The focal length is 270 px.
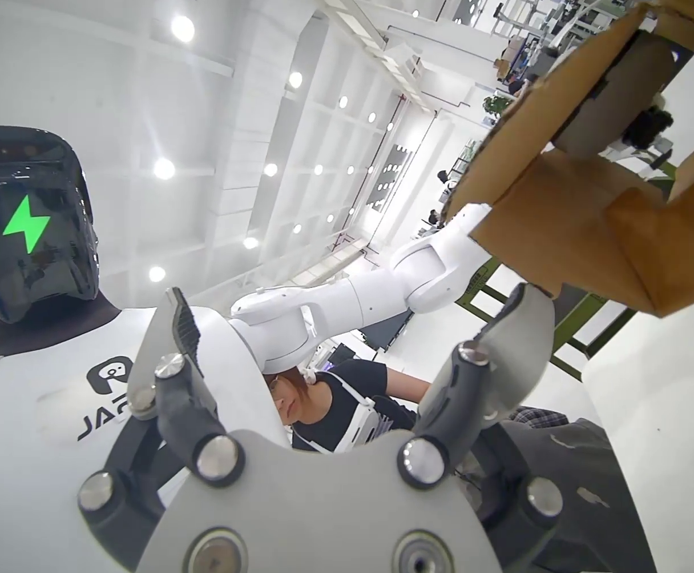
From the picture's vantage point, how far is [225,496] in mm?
52

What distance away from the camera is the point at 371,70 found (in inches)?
203.70

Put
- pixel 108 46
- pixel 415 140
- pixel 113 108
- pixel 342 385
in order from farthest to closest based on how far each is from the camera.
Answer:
pixel 415 140 → pixel 113 108 → pixel 108 46 → pixel 342 385

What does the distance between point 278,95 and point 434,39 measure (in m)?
2.65

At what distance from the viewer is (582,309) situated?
836mm

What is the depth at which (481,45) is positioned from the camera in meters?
3.73

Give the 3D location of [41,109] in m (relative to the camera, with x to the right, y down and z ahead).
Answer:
(-2.985, -1.717, 2.168)

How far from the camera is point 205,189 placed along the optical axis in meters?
4.02

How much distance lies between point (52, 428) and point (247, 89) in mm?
4522

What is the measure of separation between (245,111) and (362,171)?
11.748ft

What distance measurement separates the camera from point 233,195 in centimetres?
422.4

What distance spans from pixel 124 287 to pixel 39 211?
464.5 centimetres

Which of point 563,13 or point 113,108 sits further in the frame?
point 563,13

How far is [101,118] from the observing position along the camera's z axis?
2615 mm

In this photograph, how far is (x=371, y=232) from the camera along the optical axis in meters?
7.04

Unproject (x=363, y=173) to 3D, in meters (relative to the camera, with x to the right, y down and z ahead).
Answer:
(0.378, -2.835, 6.792)

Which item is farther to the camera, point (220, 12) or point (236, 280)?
point (236, 280)
